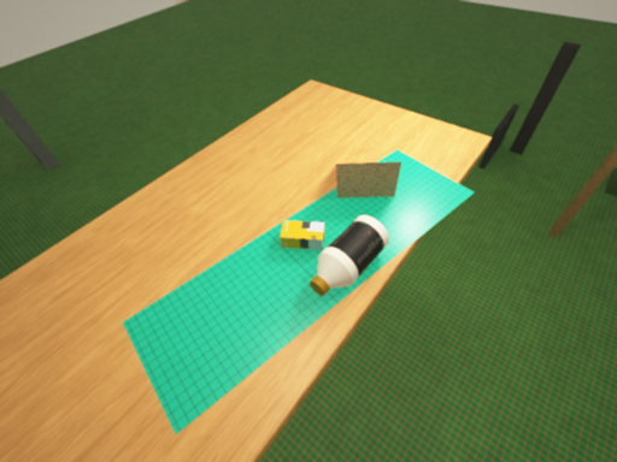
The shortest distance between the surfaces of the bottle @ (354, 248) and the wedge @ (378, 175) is 10 cm.
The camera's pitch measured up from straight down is 40°.
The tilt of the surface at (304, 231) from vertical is 90°.
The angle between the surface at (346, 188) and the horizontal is 90°.
